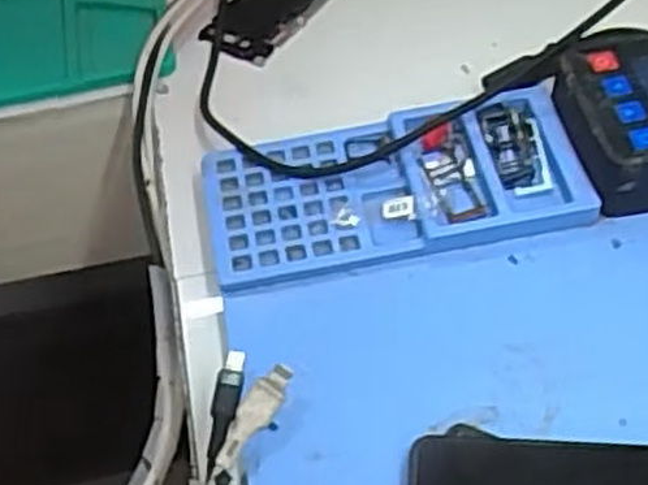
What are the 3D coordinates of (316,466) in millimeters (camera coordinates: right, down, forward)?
(-2, 75, 315)

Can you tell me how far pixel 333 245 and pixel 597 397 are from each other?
0.11 metres

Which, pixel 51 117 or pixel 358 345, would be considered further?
pixel 51 117

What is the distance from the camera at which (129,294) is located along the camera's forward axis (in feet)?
4.05

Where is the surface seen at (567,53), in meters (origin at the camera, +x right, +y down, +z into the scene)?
(0.102, -0.079, 0.394)

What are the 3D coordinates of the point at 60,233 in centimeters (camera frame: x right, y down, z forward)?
(-13.8, -0.5, 50.3)

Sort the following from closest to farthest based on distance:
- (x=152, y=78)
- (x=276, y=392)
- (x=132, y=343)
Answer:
1. (x=276, y=392)
2. (x=152, y=78)
3. (x=132, y=343)

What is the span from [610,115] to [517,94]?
1.86 inches

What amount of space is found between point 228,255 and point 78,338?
0.91 meters

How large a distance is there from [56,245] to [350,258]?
0.694ft

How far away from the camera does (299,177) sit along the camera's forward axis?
38.6cm

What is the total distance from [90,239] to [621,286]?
0.28m

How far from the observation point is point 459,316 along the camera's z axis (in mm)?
349

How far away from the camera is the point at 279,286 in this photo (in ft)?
1.17

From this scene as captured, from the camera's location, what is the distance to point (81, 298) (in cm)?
124.5

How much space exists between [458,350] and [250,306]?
0.258 ft

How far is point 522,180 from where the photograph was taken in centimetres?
38.3

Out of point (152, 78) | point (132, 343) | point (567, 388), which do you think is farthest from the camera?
point (132, 343)

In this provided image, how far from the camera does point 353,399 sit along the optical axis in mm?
329

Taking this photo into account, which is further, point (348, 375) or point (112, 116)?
point (112, 116)

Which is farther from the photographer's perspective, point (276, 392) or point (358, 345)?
point (358, 345)

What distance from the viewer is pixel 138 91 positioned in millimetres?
444

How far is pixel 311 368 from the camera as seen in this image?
0.34 metres
